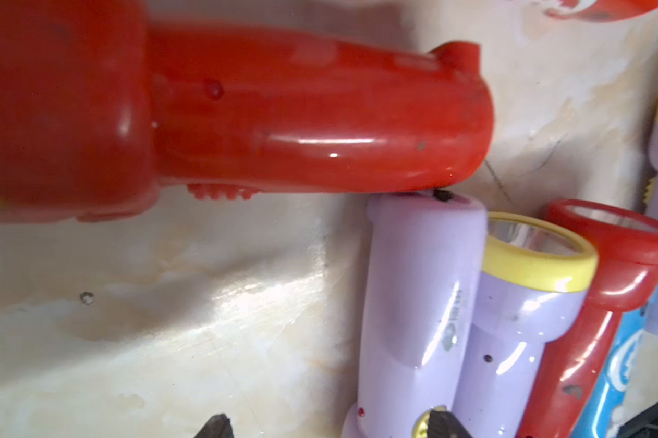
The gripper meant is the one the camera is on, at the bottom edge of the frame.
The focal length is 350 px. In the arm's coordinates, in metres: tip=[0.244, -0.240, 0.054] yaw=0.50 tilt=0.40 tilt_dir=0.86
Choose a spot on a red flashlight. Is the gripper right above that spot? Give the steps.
Red flashlight: pixel (202, 119)
Spot straight below the gripper: (285, 343)
Gap right in the picture ≈ -0.024 m
Gap up in the picture ≈ 0.078 m
Picture right, in the arm's axes = (cos(yaw), sin(yaw)) = (cos(0.50), sin(0.50)) = (0.878, 0.479)
Picture up, in the arm's axes = (-sin(yaw), cos(yaw)) = (-0.479, 0.878)
Move = gap right × picture right + gap up × picture up = -0.024 × (0.878, 0.479) + 0.078 × (-0.479, 0.878) = (-0.058, 0.057) m
Goal = tip + move = (0.244, -0.240) + (-0.058, 0.057) = (0.186, -0.183) m
Distance to move = √((-0.058)² + 0.057²) = 0.081 m
Lined up (within 0.02 m)? 0.081 ≥ 0.02, so no
